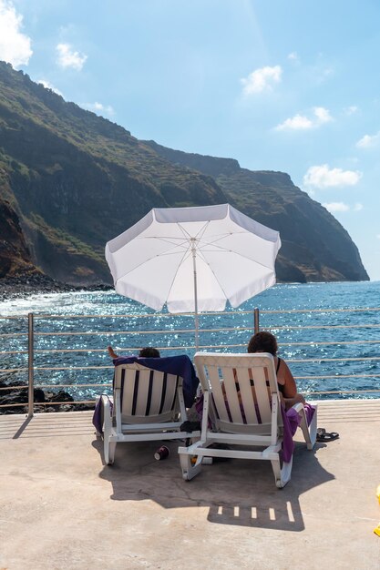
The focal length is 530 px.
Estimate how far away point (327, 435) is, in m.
5.35
